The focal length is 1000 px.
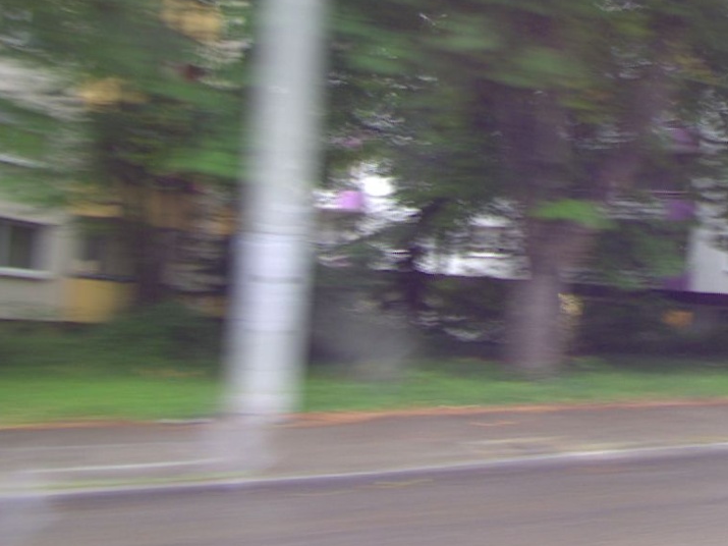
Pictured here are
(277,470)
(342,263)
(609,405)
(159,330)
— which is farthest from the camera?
(342,263)

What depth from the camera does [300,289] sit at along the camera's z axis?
20.0 meters

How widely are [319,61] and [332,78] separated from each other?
0.32 metres

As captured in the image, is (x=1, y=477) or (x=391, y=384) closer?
(x=1, y=477)

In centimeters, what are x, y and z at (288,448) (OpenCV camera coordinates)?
(-67, 157, 951)

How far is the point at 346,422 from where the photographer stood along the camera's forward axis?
35.4 ft

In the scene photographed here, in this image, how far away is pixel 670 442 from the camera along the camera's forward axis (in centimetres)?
1031

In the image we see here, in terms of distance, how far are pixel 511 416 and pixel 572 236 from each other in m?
4.06

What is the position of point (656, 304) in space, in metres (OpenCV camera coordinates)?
(11.86, 1.19, 39.49)

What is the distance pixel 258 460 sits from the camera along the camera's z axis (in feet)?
29.4

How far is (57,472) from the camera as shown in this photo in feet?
27.5

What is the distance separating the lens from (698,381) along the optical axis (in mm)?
15038

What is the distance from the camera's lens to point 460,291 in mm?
35220

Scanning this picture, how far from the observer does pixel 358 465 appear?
8994mm

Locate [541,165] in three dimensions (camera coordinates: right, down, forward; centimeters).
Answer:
(240, -140, 1336)

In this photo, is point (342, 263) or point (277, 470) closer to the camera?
point (277, 470)

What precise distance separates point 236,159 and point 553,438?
4.93 meters

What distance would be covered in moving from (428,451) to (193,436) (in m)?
2.24

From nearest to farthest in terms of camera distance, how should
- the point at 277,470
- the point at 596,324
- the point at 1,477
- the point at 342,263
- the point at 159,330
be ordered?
the point at 1,477, the point at 277,470, the point at 159,330, the point at 342,263, the point at 596,324

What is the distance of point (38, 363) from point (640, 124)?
890cm

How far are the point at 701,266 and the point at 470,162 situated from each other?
74.3ft

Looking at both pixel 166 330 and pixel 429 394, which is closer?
pixel 429 394

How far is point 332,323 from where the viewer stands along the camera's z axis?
20.8 m
